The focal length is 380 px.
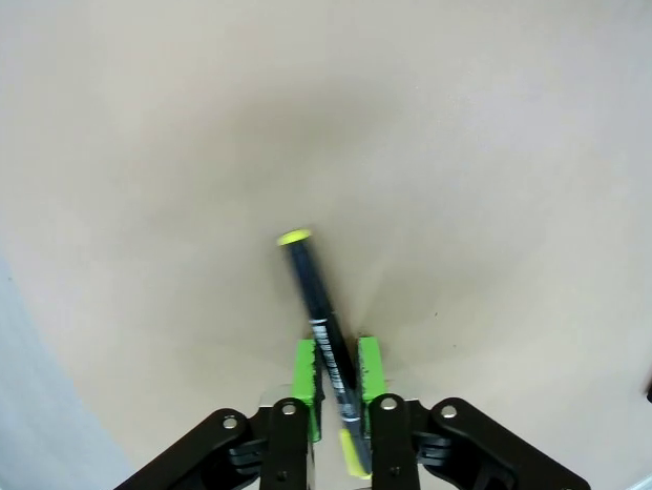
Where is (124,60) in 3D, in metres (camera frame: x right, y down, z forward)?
(-0.084, -0.077, 0.130)

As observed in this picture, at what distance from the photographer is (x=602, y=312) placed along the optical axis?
0.149 metres

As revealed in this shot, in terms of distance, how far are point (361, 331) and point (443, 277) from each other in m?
0.041

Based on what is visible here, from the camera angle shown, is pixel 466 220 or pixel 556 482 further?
pixel 466 220

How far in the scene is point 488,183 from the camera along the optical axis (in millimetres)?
137

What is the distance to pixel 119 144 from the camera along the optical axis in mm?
140

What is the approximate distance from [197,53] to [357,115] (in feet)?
0.219

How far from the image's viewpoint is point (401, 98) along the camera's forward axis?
5.12 inches

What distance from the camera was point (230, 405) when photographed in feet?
0.570

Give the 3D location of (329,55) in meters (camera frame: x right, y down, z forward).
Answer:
(0.001, -0.069, 0.127)

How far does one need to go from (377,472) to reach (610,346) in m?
0.156

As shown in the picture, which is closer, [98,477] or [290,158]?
[290,158]

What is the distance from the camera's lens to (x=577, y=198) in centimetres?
13.5

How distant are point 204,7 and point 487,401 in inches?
8.51

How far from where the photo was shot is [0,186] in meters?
0.150

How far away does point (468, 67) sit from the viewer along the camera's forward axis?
0.125 metres

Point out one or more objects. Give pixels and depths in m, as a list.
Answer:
- thin black pen [310,291]: 0.146 m

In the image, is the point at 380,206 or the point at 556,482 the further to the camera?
the point at 380,206
